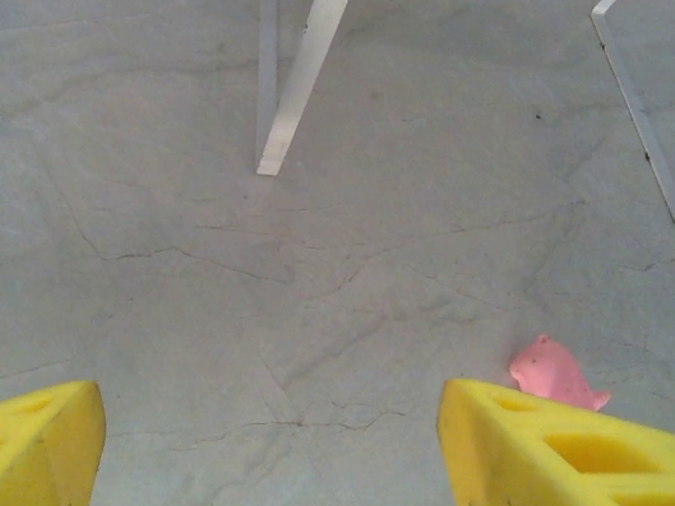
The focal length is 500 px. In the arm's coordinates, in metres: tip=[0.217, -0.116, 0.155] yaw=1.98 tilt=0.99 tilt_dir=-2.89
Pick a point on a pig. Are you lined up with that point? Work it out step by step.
Pig: at (556, 372)
Spot straight below the gripper: (193, 459)
Gap right in the image ≈ 0.167 m
Gap up in the image ≈ 0.036 m
Image right, in the arm's axes = (cos(yaw), sin(yaw)) = (cos(1.98), sin(1.98)) = (-0.398, 0.917)
Image up, in the arm's axes = (-sin(yaw), cos(yaw)) = (-0.917, -0.398)
Move = gap right × image right + gap up × image up = 0.167 × (-0.398, 0.917) + 0.036 × (-0.917, -0.398) = (-0.099, 0.139) m
New position = tip + move = (0.217, -0.116) + (-0.099, 0.139) = (0.118, 0.023) m
Distance to move = √((-0.099)² + 0.139²) = 0.171 m
Lined up (within 0.02 m)? 0.171 ≥ 0.02, so no
